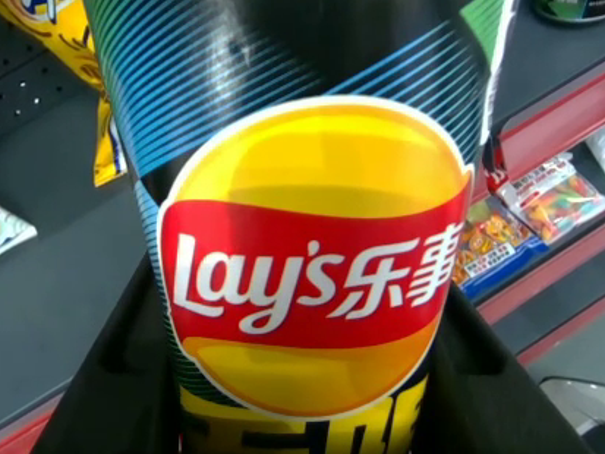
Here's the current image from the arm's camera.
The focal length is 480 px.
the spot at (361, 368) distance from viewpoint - 0.061 metres
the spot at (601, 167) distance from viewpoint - 0.783 metres
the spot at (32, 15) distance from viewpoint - 0.336 metres
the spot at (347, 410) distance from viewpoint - 0.064 metres
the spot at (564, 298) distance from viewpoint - 1.053 metres
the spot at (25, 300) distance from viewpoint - 0.335 metres
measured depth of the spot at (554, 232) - 0.724 metres
